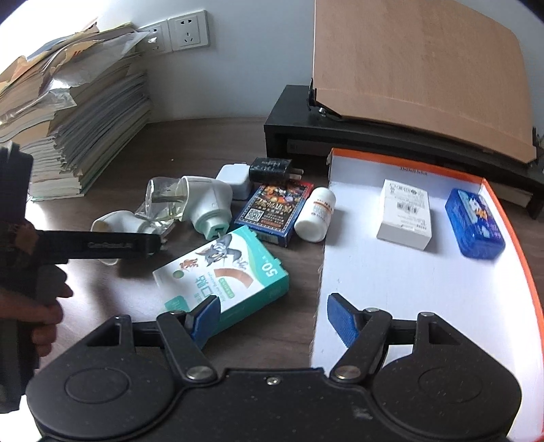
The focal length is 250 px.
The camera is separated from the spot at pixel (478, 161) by 0.247 m.
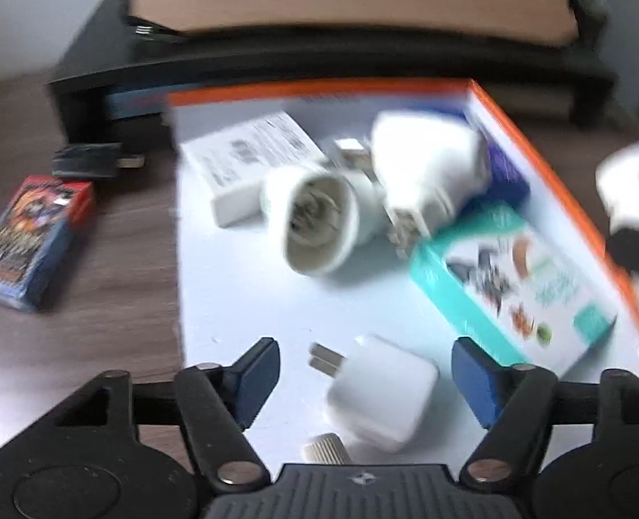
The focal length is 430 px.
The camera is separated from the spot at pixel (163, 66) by 0.240 m.
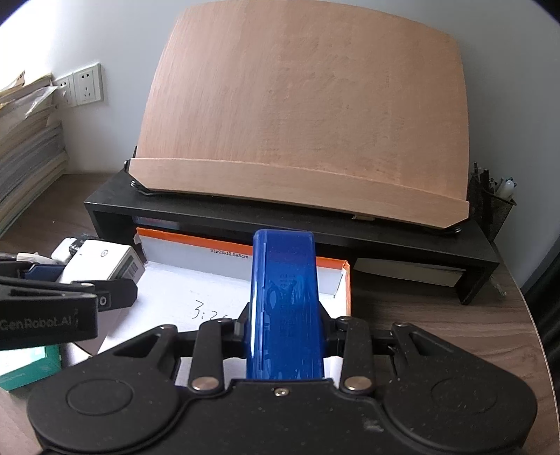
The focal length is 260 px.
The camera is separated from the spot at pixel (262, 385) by 0.058 m.
